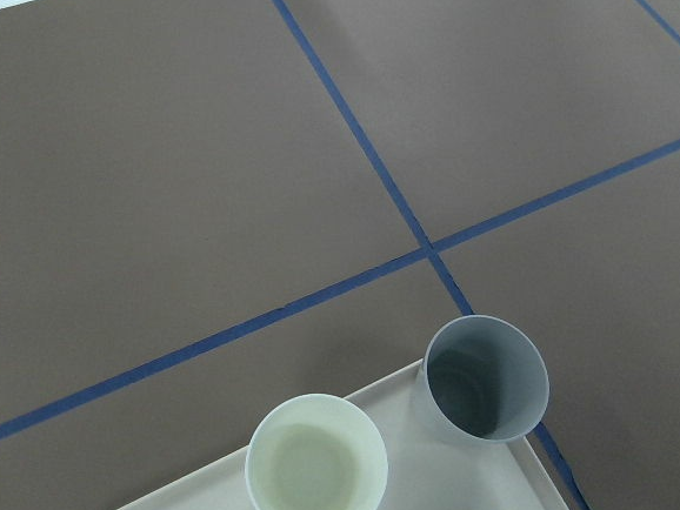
depth of the surface at (102, 155)
A) 0.77 m
B) 1.25 m
C) 2.05 m
D) 0.47 m
D) 0.47 m
Which is closer to the camera if you compare the surface at (254, 416) and the surface at (365, 233)?
A) the surface at (365, 233)
B) the surface at (254, 416)
B) the surface at (254, 416)
Which is nearer to the camera, would you say: the surface at (667, 26) or the surface at (310, 428)?
A) the surface at (310, 428)
B) the surface at (667, 26)
A) the surface at (310, 428)
